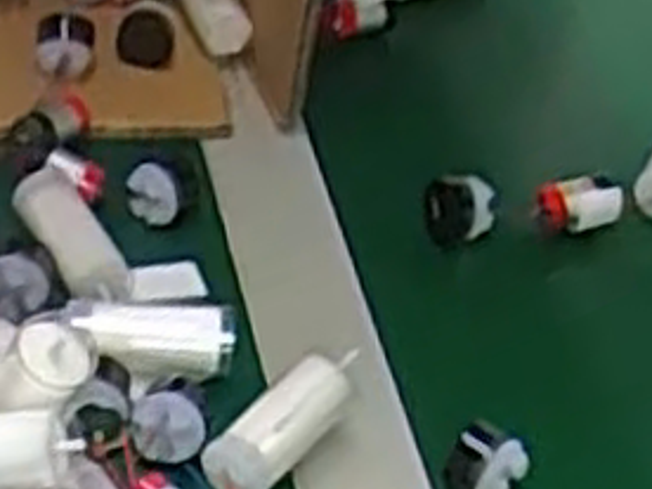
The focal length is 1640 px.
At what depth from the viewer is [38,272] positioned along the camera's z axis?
501mm

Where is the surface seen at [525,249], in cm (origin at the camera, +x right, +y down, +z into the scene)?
(7.0, 0.2, 59.7)

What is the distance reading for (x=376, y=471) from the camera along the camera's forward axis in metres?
0.490

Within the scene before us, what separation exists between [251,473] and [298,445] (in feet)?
0.058

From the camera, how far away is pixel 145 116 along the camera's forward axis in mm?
598

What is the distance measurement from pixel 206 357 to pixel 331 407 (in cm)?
4.3

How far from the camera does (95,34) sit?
23.86 inches

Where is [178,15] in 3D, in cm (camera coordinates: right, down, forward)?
(-5.6, -8.8, 62.5)

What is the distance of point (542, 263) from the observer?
1.972ft

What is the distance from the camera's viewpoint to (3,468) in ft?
1.280

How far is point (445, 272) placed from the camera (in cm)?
58.5

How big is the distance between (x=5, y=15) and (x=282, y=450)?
226 millimetres

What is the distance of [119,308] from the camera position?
1.629 feet

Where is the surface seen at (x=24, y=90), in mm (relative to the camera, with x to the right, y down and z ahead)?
(-108, -55, 585)

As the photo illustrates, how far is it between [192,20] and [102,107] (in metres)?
0.056

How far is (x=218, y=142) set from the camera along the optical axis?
0.597 metres

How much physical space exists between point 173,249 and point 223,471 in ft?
0.355
